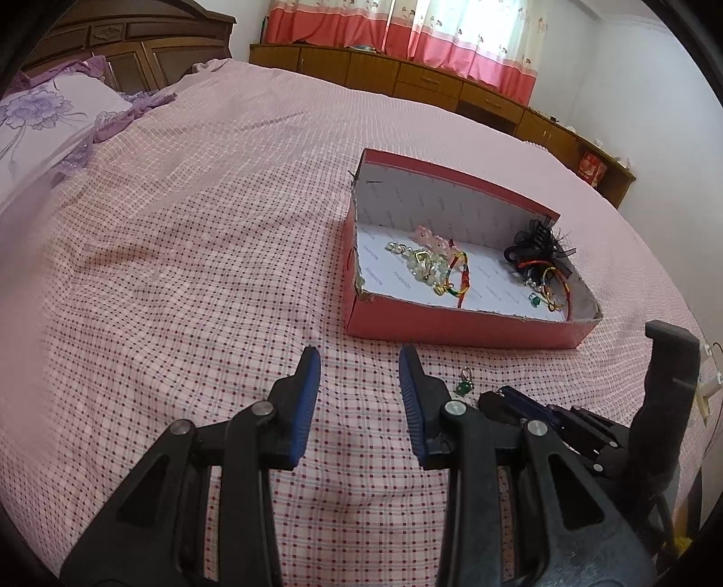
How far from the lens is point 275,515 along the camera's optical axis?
0.099 m

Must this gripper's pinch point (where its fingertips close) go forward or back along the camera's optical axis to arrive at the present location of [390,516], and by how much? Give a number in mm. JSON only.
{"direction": "back", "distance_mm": 21}

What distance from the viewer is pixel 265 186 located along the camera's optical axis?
0.928 ft

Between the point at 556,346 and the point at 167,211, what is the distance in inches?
15.96

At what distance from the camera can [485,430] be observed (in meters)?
0.064

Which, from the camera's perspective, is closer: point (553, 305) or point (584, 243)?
point (553, 305)

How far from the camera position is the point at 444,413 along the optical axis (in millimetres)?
73

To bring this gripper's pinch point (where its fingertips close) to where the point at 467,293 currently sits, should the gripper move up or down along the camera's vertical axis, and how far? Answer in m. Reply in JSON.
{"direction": "up", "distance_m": 0.031}

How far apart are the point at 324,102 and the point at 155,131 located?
1.600ft

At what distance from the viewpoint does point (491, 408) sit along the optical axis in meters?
0.153

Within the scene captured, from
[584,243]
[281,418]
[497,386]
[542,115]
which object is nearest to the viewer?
[281,418]

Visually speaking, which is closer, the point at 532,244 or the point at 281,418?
the point at 281,418

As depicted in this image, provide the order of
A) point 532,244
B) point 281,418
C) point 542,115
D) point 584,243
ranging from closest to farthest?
1. point 281,418
2. point 532,244
3. point 584,243
4. point 542,115

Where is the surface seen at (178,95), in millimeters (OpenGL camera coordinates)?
(-430, 465, -438)

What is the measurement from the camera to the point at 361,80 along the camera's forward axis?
5.135ft

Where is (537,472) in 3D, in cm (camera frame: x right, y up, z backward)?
(4.4, -4.5, -4.7)

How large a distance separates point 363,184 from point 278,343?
0.577 feet

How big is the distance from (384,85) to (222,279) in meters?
2.030

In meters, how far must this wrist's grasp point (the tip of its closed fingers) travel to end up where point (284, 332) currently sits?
0.066

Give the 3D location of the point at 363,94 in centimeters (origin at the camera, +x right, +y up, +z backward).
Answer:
(2.0, 73.2, -85.7)

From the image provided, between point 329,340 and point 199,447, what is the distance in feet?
0.398

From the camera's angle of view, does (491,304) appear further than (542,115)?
No

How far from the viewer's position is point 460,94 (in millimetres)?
1597

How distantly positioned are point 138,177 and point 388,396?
0.384 m

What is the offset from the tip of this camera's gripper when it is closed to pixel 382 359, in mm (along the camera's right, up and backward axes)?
(17, -12, -50)

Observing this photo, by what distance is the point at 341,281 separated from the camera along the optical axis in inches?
8.63

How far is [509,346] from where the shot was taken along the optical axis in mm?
204
